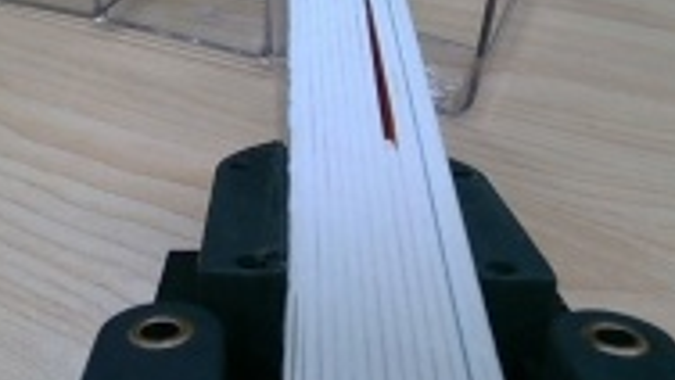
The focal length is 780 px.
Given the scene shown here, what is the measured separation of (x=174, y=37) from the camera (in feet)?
1.05

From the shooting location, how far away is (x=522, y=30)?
0.33 m

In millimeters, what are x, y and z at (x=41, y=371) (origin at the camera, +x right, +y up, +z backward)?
(-79, -48, -201)

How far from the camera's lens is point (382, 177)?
0.289 feet

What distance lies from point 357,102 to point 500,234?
0.03 metres

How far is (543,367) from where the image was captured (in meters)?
0.08

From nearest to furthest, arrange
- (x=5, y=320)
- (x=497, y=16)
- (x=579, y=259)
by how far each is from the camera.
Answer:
(x=5, y=320), (x=579, y=259), (x=497, y=16)

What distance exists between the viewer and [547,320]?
3.25 inches

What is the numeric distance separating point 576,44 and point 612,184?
0.283 ft

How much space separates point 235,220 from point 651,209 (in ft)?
0.66

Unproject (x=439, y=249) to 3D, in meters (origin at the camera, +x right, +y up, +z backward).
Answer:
(0.010, -0.006, -0.080)

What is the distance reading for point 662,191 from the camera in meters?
0.26

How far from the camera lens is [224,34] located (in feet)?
1.05

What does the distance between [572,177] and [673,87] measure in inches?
2.85

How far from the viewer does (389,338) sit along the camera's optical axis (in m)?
0.07

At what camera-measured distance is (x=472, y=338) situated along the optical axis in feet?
0.23

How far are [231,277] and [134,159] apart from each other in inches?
7.85

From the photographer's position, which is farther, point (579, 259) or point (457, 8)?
point (457, 8)

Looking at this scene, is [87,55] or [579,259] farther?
[87,55]

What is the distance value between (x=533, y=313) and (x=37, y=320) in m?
0.17

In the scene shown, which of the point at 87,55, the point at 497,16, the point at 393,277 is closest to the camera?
the point at 393,277

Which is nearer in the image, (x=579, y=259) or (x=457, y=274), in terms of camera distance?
(x=457, y=274)

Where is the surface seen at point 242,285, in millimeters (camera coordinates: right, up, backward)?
(-10, -10, -78)
